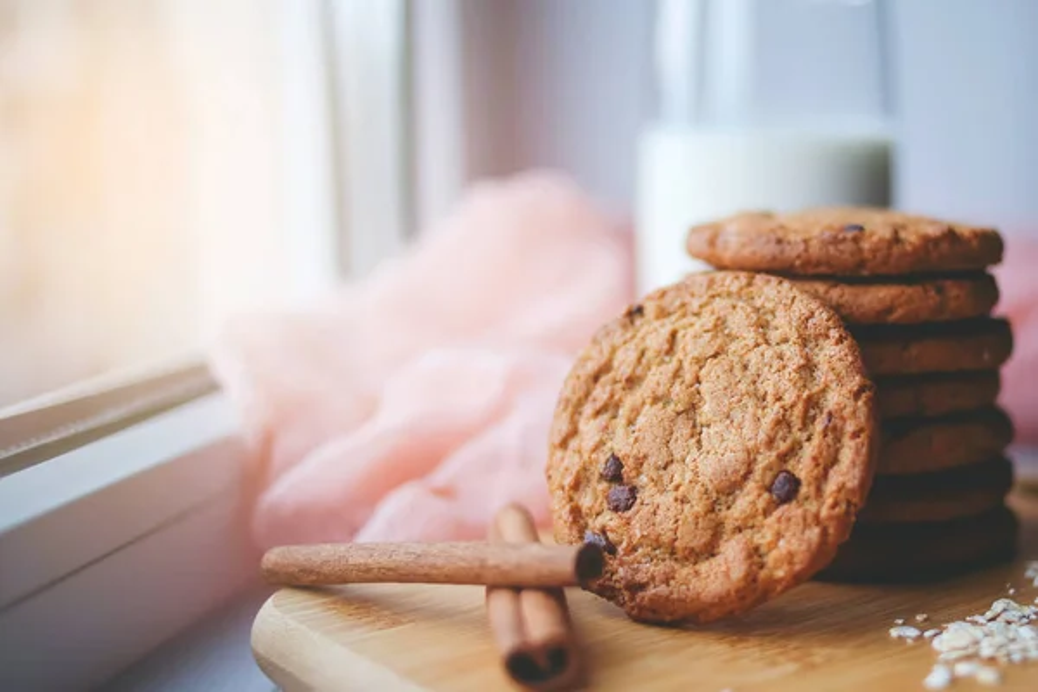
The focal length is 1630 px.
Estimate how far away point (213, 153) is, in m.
0.504
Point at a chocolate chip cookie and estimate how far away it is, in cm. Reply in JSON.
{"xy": [713, 445], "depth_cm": 36.3}
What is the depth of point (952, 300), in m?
0.383
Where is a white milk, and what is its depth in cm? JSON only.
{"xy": [743, 184], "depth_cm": 52.8}
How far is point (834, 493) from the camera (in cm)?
34.6
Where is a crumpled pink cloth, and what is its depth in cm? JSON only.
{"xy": [429, 371], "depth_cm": 47.5}
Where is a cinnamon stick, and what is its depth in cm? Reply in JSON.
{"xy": [431, 563], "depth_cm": 35.2}
